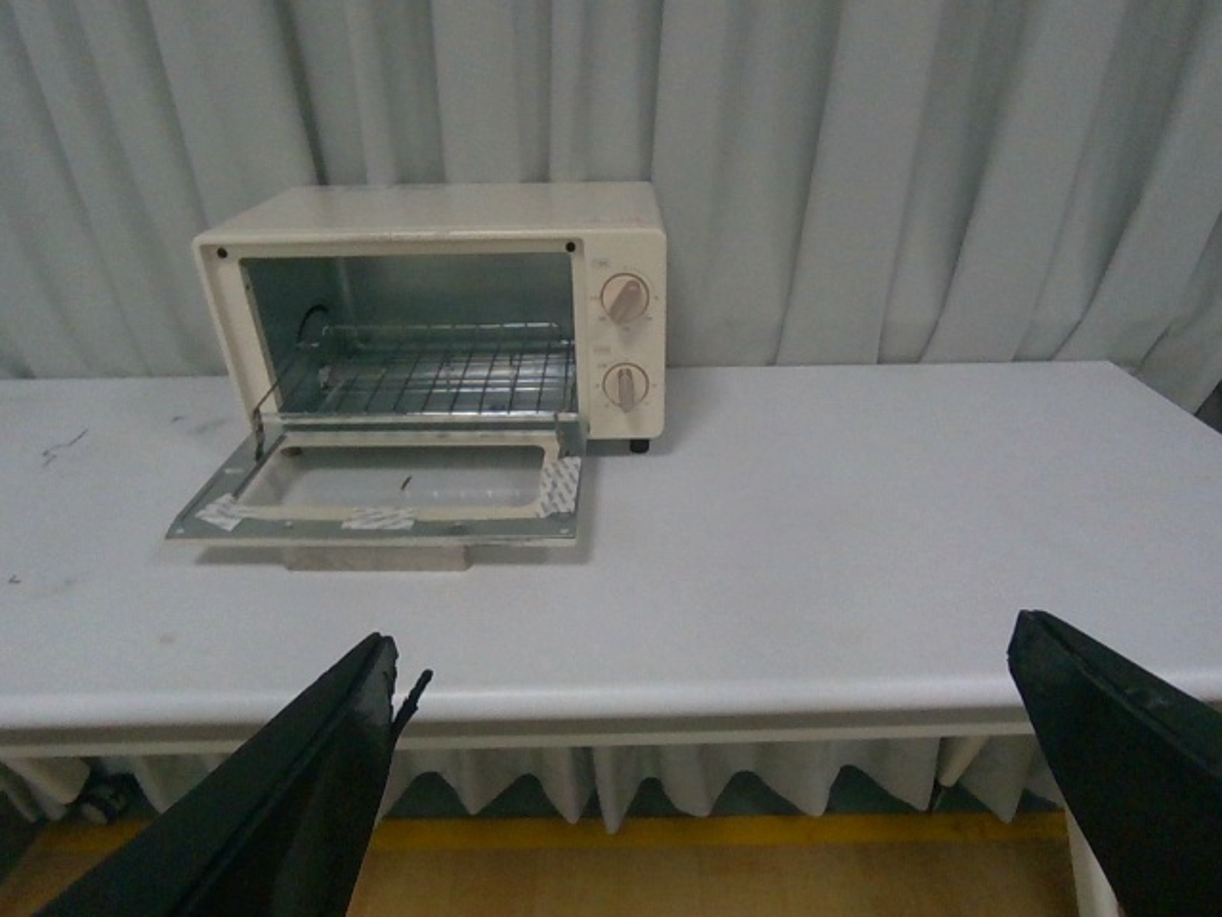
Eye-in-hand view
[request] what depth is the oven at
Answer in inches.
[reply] Approximately 30.4 inches.
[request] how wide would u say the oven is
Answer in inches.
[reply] Approximately 13.8 inches.
